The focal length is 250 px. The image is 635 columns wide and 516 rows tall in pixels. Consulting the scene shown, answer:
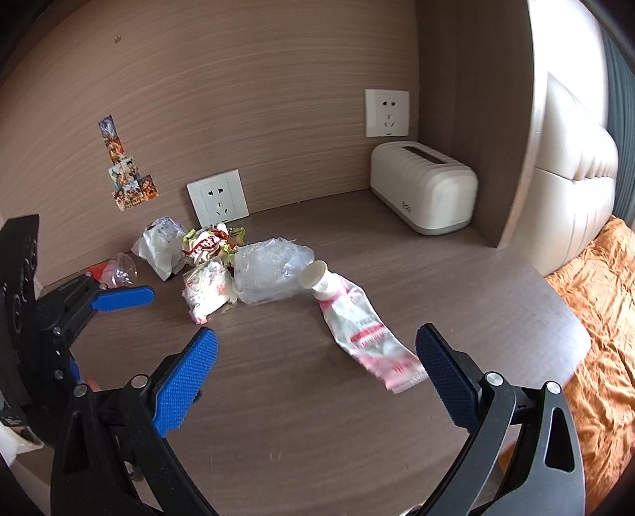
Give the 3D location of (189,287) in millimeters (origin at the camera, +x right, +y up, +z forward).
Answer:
(-131, -29, 226)

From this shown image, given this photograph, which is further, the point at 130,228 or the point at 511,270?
the point at 130,228

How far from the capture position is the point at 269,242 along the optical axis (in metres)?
0.27

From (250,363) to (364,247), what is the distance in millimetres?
198

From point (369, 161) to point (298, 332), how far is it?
321mm

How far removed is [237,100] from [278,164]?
12.4 cm

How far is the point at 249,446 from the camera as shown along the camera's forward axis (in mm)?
144

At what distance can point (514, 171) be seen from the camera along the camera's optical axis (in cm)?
22.5

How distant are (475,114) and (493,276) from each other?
225mm

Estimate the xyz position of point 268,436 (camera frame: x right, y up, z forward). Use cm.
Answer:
(-3.8, -13.8, 15.1)

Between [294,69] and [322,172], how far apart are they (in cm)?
18.0

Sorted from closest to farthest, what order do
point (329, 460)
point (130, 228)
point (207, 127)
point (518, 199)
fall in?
point (329, 460)
point (518, 199)
point (207, 127)
point (130, 228)

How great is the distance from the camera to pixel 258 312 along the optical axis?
24.8 cm

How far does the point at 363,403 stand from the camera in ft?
0.55

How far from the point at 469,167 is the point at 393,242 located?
0.16m

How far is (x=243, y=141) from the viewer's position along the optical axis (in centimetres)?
32.9

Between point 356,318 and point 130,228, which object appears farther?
point 130,228

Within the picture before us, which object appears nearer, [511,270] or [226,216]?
[511,270]

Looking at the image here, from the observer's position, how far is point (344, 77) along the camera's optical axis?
0.994 feet

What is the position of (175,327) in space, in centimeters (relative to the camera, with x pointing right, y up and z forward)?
(-15.9, -7.8, 23.7)

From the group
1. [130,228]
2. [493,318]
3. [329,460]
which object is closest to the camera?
[329,460]

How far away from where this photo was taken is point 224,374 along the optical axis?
19.5cm

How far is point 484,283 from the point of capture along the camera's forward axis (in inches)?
9.72
